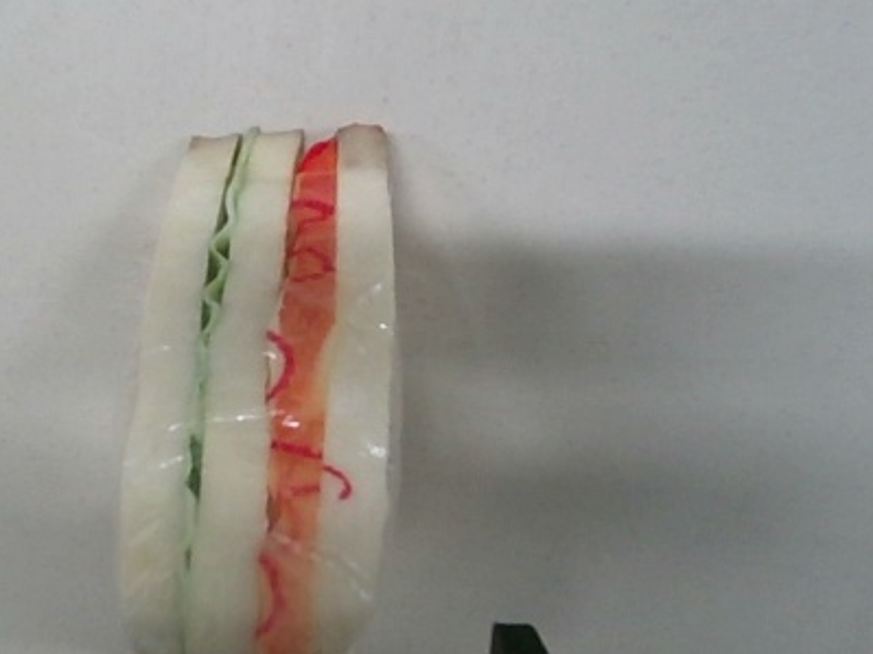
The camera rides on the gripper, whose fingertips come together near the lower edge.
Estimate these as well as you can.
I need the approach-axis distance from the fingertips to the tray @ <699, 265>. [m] 0.050 meters.
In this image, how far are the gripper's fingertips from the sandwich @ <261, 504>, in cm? 3.1 centimeters.
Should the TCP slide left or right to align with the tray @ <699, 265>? Right.
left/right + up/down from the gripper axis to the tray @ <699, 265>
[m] Right by 0.106 meters, up by 0.068 meters.
